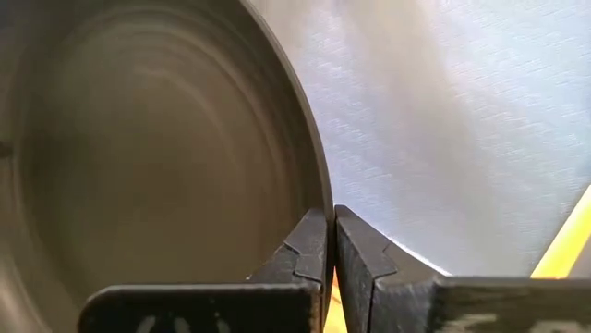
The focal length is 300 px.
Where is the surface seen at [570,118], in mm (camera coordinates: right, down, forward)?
(210, -38, 233)

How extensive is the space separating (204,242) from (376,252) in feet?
0.342

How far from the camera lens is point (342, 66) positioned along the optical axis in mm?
297

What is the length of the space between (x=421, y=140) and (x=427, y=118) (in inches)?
0.77

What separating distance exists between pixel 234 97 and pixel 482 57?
22.7 centimetres

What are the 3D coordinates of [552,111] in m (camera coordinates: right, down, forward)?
(0.200, -0.044, 0.237)

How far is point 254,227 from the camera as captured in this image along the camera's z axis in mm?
141

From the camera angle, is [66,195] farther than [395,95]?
No

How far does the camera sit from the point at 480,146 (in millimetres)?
254

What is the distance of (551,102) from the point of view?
237 millimetres

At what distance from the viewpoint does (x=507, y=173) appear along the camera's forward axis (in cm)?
24.7

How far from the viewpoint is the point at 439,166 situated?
0.266 metres

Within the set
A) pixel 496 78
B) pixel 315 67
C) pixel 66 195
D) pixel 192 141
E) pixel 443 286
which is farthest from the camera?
pixel 315 67

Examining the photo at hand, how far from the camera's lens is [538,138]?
240 mm

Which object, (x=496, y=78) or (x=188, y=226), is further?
(x=496, y=78)

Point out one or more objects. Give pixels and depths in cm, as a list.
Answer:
- plate [158,166]: 15.4 cm

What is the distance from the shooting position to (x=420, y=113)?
272 mm

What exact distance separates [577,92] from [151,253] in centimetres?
32.0
